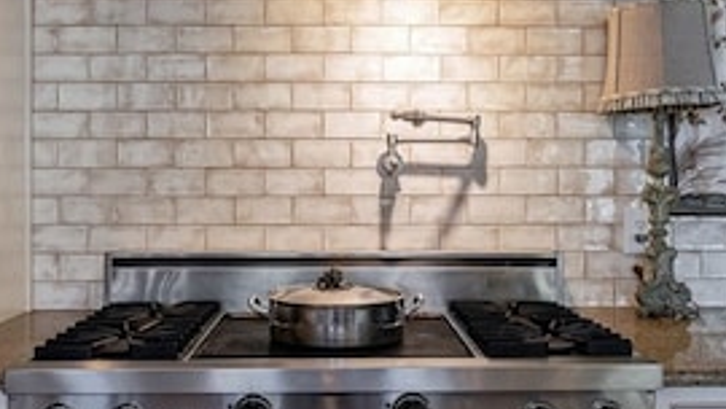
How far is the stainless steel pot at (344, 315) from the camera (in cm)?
201.8
